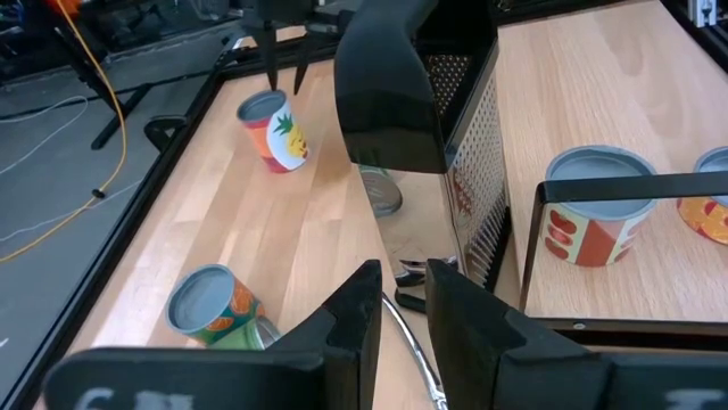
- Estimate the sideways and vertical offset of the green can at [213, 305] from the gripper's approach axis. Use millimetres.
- left 143 mm / down 129 mm
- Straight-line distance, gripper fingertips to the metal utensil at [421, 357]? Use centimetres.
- about 20.1 cm
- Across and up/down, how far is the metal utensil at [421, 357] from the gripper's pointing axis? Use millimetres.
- right 31 mm / down 149 mm
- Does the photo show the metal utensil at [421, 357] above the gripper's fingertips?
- no
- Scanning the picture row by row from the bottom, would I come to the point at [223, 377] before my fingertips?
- yes
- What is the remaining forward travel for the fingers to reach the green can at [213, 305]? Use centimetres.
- about 17.1 cm
